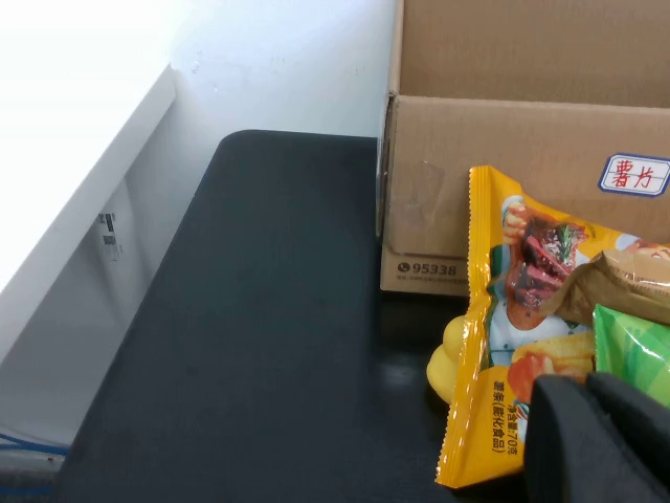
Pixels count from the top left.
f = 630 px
> Point 227,261 and point 294,151: distance (inches)?
6.6
> For point 294,151 and point 227,261, whose distance to the camera is larger?
point 294,151
> Estimate depth: point 575,350. Answer in inches.
11.7
> Measure point 608,202 to point 135,110, straight line. Answer in inches.
14.6
> Say how far point 505,151 is from point 575,350. Answer in inches.
4.8
> Next: point 449,45 or point 505,151, which is closer to the camera?
point 505,151
> Point 135,110 and point 608,202: which one is nearer to the camera?
point 608,202
